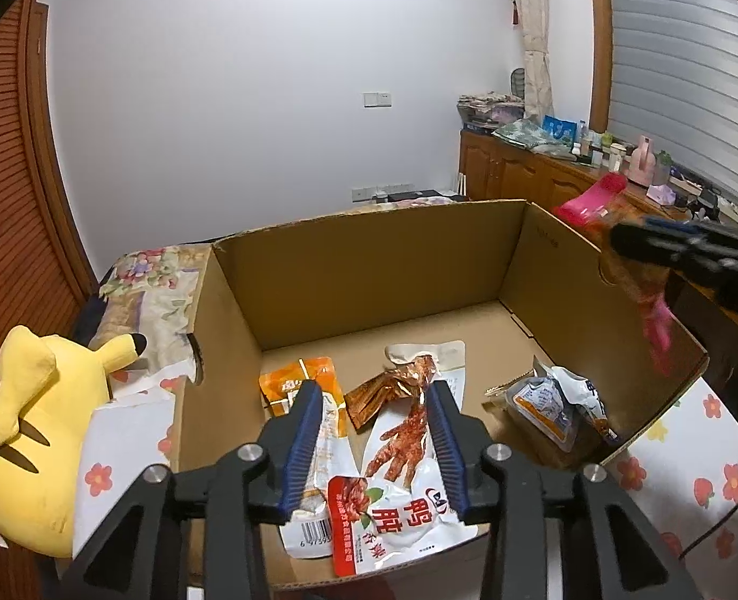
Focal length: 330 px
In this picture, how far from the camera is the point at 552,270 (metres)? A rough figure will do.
about 0.28 metres
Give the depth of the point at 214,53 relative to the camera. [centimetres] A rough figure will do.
about 121 centimetres
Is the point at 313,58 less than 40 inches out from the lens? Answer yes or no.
no
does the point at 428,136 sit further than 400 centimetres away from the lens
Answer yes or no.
no
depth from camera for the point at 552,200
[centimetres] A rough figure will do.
about 140 centimetres
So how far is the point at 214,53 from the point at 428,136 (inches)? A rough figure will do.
about 55 inches
